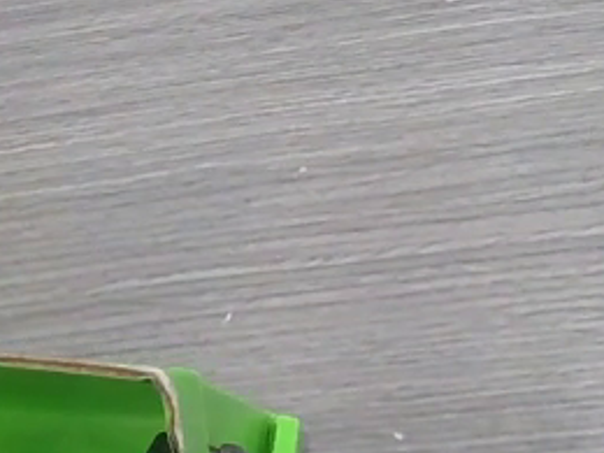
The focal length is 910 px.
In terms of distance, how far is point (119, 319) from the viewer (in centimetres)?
23.3

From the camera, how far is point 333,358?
0.222 meters

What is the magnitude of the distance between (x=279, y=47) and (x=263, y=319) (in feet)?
0.305

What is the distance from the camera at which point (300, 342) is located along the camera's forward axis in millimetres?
225

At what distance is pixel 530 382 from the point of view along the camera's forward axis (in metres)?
0.214

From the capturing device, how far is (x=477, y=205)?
0.799ft

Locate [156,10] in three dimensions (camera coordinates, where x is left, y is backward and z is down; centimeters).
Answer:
(4.7, -29.7, -6.8)

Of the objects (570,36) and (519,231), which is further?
(570,36)

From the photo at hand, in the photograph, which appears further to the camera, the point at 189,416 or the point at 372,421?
the point at 372,421

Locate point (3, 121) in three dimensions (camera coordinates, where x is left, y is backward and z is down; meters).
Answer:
(0.091, -0.277, -0.032)

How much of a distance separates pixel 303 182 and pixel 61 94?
0.084m

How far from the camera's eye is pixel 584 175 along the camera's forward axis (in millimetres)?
246

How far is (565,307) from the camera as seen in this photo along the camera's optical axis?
0.224 m

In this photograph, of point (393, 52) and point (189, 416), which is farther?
point (393, 52)

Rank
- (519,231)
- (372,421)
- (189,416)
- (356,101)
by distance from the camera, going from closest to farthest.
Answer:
(189,416), (372,421), (519,231), (356,101)

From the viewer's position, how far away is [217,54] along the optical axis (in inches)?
11.16

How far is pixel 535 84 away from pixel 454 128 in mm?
27

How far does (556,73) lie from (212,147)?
97mm

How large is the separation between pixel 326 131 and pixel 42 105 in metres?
0.088

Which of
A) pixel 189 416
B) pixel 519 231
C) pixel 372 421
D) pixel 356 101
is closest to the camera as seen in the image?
pixel 189 416

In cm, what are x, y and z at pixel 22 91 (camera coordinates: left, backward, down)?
(8.7, -28.3, -4.1)

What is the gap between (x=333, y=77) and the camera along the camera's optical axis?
0.896 feet

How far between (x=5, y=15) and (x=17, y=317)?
117mm
